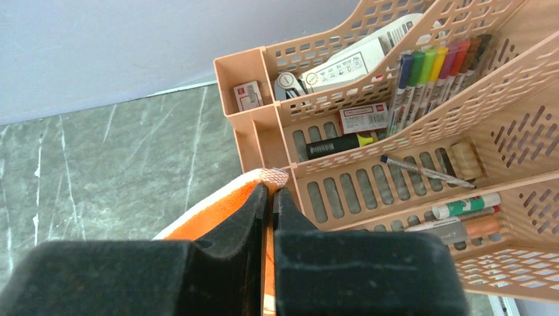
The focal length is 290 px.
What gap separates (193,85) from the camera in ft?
1.512

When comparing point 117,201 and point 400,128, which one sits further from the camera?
point 117,201

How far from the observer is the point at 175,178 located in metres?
0.421

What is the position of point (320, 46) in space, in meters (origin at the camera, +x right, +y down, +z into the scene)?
(0.048, -0.149, 0.386)

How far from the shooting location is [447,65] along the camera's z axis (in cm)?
31.2

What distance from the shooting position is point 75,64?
37.1 cm

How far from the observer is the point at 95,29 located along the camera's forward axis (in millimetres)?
324

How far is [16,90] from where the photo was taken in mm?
400

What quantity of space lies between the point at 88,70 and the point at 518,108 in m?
0.531

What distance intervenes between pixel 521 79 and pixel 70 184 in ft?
1.847

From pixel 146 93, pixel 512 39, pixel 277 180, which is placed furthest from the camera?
pixel 146 93

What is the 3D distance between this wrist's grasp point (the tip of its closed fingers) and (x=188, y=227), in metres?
0.064

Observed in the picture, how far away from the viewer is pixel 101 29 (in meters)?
0.326

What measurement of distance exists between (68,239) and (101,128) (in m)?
0.170

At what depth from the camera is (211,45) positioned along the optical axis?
0.387m

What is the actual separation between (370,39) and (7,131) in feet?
1.885

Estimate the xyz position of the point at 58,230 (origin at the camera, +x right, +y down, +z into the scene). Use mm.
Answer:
(-328, 106, 410)

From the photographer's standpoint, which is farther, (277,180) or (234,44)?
(234,44)

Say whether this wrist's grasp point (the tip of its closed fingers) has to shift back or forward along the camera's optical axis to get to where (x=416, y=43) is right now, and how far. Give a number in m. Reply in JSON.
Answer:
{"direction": "forward", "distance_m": 0.148}

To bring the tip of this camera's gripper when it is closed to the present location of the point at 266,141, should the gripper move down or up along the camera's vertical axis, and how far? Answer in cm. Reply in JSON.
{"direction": "up", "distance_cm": 4.0}

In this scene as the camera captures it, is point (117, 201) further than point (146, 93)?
No

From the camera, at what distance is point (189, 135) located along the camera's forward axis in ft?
1.432

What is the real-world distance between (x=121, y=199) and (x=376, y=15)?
434 mm

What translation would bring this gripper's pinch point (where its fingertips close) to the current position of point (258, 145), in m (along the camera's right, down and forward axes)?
(-0.028, -0.032, 0.214)

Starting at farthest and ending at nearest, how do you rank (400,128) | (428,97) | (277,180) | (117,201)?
(117,201) → (400,128) → (428,97) → (277,180)

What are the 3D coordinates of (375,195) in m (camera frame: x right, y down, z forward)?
(0.126, 0.054, 0.395)

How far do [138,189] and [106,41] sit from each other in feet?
0.669
